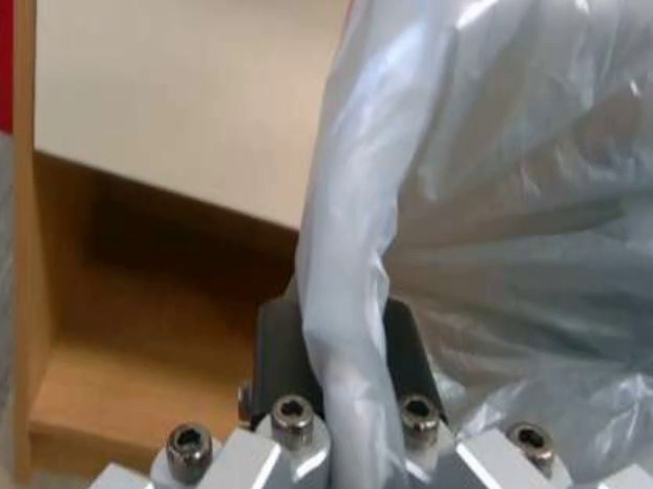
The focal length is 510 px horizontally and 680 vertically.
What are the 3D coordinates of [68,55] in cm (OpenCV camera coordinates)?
(-15.5, -8.6, 29.8)

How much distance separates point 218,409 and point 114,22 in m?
0.309

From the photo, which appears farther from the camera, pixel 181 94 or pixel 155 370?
pixel 155 370

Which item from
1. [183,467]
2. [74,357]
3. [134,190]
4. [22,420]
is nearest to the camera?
[183,467]

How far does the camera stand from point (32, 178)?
1.086ft

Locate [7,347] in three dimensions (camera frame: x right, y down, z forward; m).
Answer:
(-0.360, 0.087, 0.543)

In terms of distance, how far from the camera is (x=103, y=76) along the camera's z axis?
306 millimetres

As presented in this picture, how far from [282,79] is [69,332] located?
0.327m

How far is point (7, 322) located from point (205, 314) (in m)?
0.234

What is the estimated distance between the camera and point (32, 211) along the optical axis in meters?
0.342

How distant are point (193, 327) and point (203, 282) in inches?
2.57

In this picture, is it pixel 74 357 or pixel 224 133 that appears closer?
pixel 224 133

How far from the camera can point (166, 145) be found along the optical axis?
33.0cm

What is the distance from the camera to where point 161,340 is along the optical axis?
1.770ft

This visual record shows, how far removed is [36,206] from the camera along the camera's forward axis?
13.71 inches

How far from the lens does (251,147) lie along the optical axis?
1.110 ft

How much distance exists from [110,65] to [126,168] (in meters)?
0.053

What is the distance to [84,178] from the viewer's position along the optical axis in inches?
19.89

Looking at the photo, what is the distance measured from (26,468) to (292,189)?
328mm

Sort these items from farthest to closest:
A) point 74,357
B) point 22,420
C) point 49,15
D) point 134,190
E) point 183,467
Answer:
point 134,190 → point 74,357 → point 22,420 → point 49,15 → point 183,467

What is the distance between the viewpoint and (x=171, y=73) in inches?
12.25

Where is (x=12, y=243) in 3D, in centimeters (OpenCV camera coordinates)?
(-41.9, -0.1, 64.7)

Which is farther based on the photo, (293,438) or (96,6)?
(96,6)
